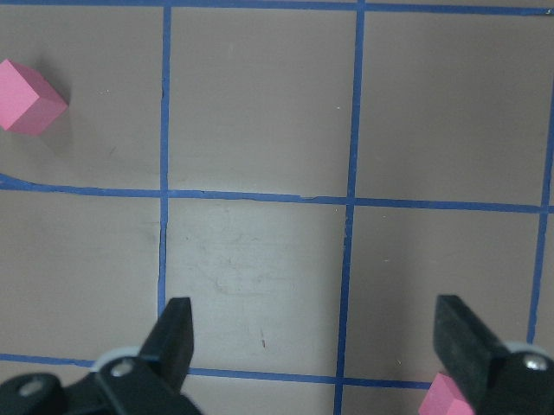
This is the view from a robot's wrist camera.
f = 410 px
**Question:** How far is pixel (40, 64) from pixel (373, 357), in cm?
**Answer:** 57.2 cm

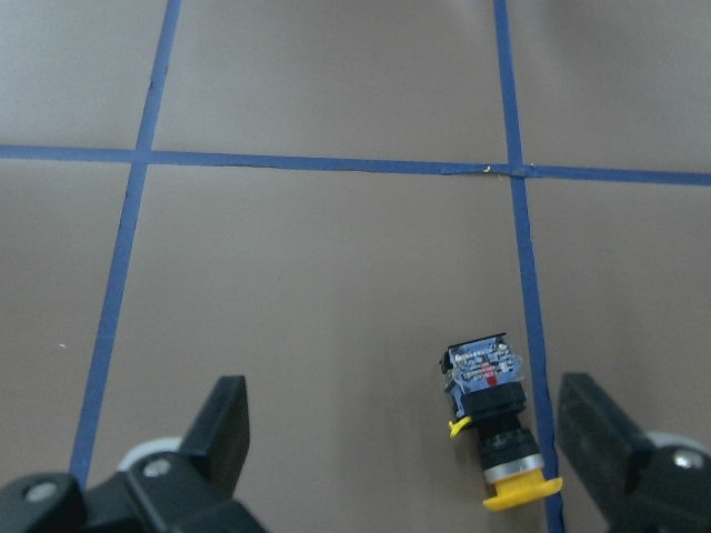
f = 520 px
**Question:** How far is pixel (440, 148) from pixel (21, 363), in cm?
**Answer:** 27.6 cm

